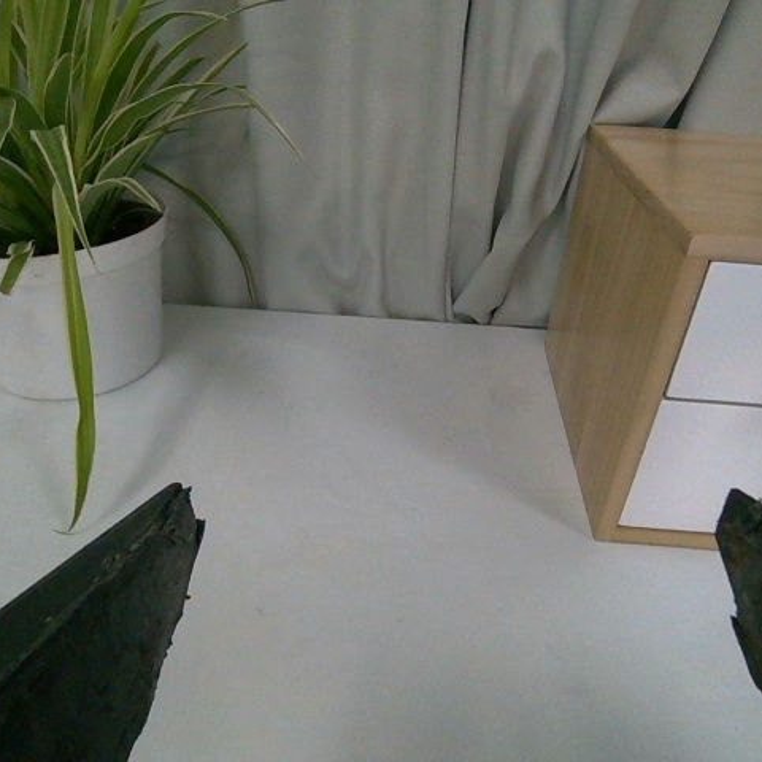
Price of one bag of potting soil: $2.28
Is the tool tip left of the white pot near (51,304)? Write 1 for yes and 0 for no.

0

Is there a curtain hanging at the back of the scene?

Yes, a curtain hangs at the back.

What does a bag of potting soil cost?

A bag of potting soil costs $2.28.

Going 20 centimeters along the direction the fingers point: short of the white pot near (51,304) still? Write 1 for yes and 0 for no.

1

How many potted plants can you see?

There is one potted plant.

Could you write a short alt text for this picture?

A leafy potted plant and a wooden cabinet with white drawers sit on a white surface in front of a grey curtain, with dark gripper jaws at the edges.

